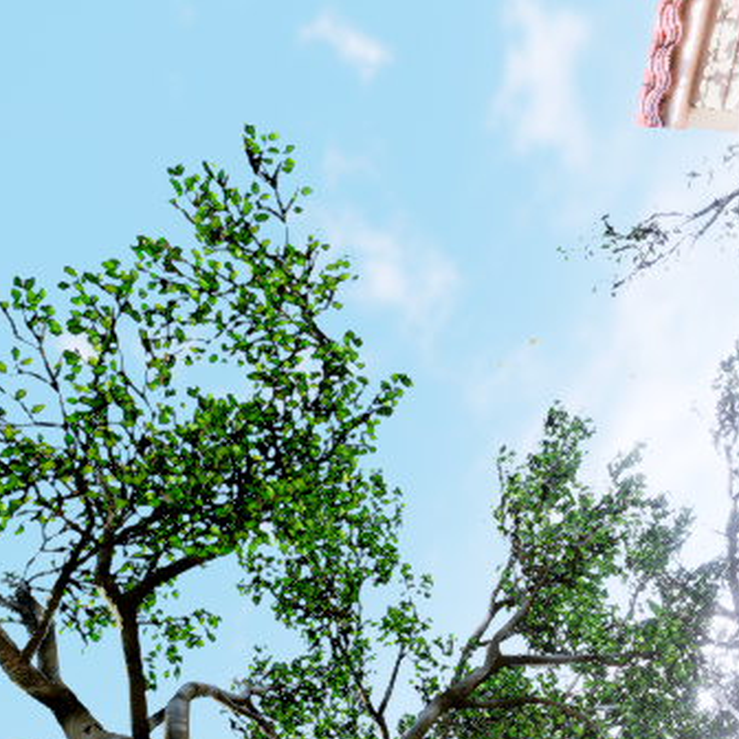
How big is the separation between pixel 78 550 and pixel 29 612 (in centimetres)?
198

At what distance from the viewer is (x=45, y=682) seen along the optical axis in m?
8.21

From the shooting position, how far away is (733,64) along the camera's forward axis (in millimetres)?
7898

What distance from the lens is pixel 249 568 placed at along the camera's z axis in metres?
12.8

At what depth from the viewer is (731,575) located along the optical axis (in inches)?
885

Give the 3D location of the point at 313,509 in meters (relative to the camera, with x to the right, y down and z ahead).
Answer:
(-0.75, 2.08, 10.11)

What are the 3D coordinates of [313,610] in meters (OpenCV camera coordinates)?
(-1.08, 5.03, 14.23)

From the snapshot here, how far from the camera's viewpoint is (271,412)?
315 inches

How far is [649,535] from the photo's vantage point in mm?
23894

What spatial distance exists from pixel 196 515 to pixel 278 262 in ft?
9.75

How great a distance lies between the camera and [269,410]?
314 inches

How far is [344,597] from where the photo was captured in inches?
548

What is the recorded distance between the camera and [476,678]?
818 cm

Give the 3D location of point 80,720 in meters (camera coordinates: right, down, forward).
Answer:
(-3.15, 3.94, 7.85)
